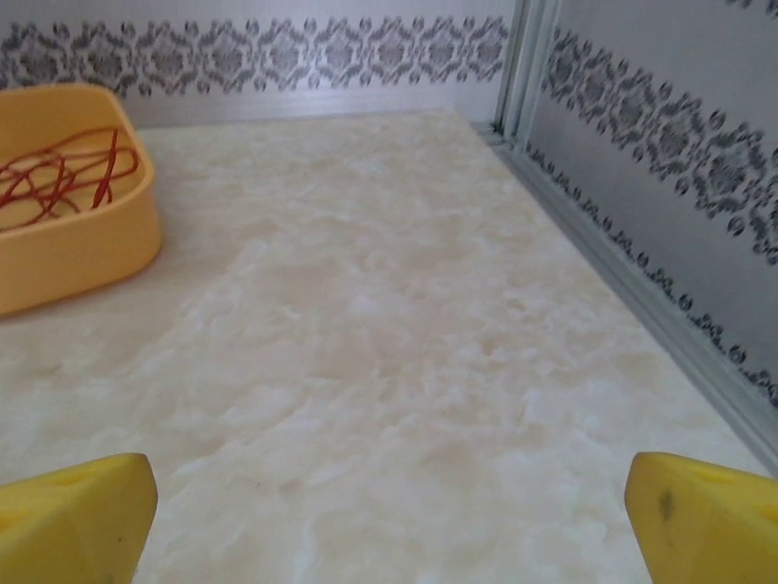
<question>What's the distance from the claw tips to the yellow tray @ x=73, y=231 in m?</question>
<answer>0.286 m</answer>
